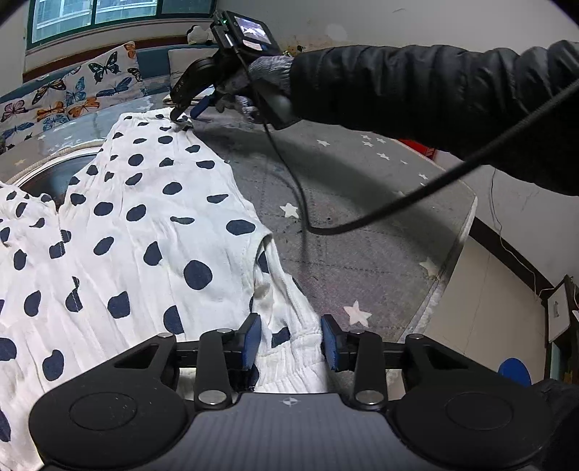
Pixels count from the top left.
(1) Give me the range from the camera to the star-patterned bed cover at (362, 266). Answer in a sentence.
Solution: The picture puts the star-patterned bed cover at (362, 266) at a depth of 0.215 metres.
(2) Give me the range from the camera to the point at (136, 431). Answer in a sentence.
Solution: The picture puts the point at (136, 431) at a depth of 0.039 metres.
(3) Give me the range from the camera to the point at (468, 308). Answer in a sentence.
Solution: The picture puts the point at (468, 308) at a depth of 1.122 metres.
